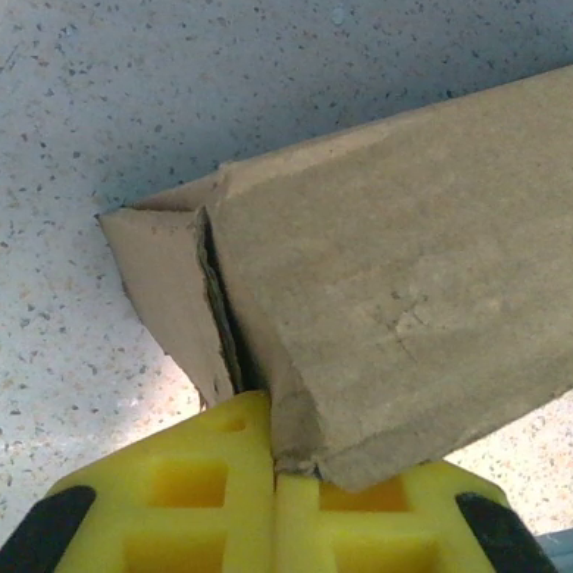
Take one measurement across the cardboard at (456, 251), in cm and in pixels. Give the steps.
Actual size ≈ 5.1 cm
Edges: (415, 111), (506, 422)
Apparent size = √((506 - 415)² + (422 - 111)²) = 324 px
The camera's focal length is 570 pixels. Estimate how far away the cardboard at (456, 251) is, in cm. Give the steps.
Depth = focal length × actual size / apparent size = 570 × 5.1 / 324 = 9.0 cm
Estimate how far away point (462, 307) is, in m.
0.081
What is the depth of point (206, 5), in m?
0.241
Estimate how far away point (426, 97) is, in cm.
28.7
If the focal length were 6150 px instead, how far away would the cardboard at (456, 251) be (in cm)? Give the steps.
Depth = focal length × actual size / apparent size = 6150 × 5.1 / 324 = 96.8 cm
